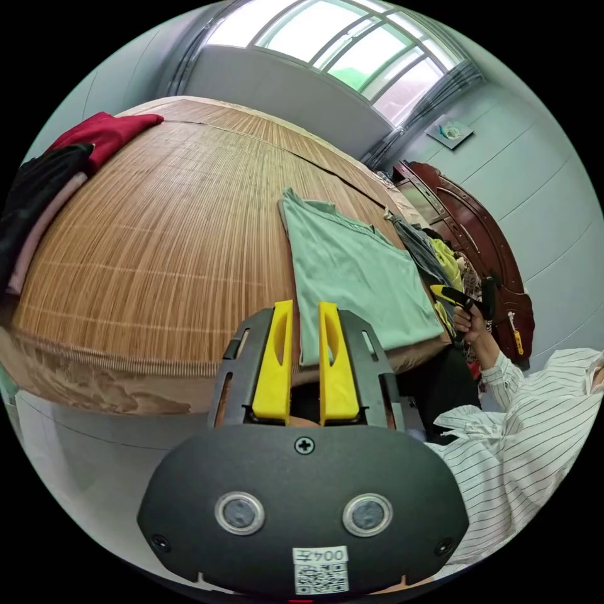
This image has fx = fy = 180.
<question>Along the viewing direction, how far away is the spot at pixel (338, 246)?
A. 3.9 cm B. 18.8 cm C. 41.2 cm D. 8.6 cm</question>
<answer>C.</answer>
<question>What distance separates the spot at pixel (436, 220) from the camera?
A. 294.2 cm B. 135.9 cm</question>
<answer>B.</answer>
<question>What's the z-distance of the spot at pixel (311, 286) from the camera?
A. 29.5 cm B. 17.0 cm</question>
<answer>A.</answer>
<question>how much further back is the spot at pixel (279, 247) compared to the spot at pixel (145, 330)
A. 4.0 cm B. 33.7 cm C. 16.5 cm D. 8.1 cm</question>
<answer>C.</answer>
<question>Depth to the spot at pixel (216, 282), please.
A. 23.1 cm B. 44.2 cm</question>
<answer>A.</answer>
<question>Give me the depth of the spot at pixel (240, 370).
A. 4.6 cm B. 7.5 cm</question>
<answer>B.</answer>
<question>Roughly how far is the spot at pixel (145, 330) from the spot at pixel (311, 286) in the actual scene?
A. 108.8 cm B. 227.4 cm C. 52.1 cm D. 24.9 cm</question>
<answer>D.</answer>
